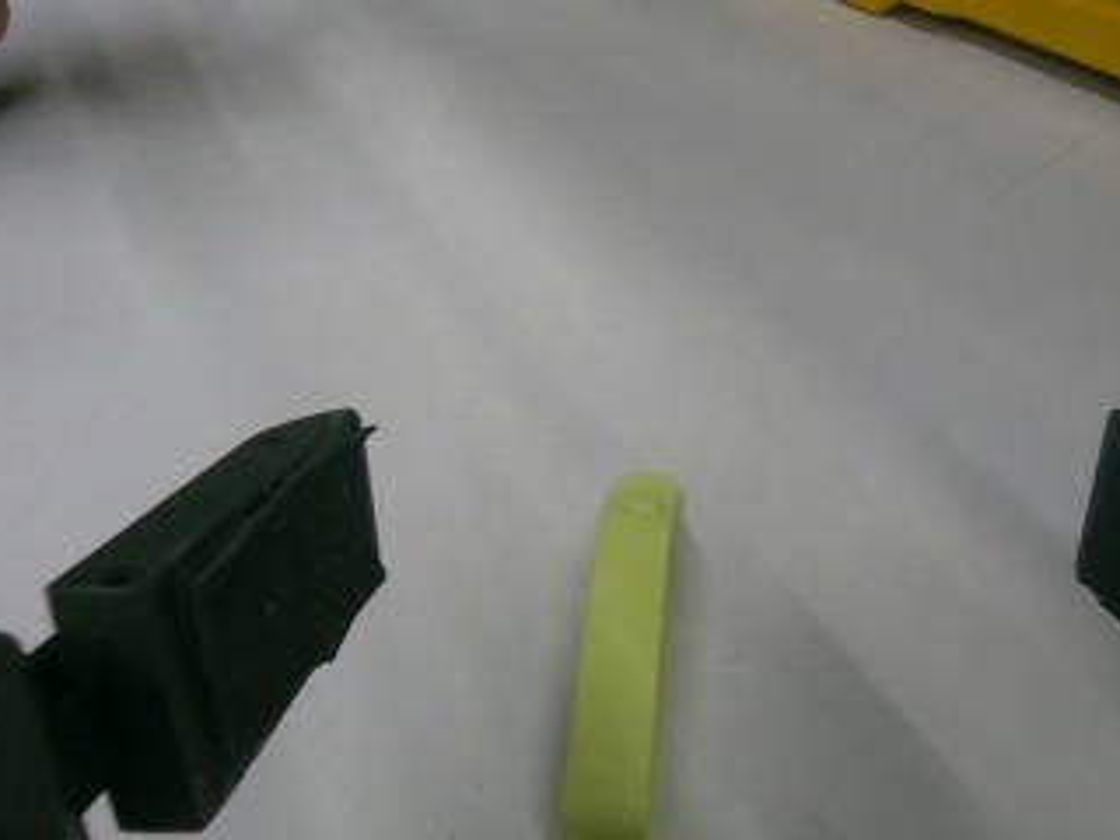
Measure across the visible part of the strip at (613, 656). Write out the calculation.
True size ≈ 1.3 cm
Endpoints: (583, 654), (663, 660)
Size in pixels = √((663 − 583)² + (660 − 654)²) = 80 px
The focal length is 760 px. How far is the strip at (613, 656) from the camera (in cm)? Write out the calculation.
Depth = focal length × true size / size in pixels = 760 × 1.3 / 80 = 12.3 cm
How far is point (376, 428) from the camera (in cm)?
16.8
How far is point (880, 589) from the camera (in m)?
0.139
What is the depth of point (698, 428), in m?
0.164
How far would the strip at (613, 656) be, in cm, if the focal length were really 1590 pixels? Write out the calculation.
Depth = focal length × true size / size in pixels = 1590 × 1.3 / 80 = 25.8 cm
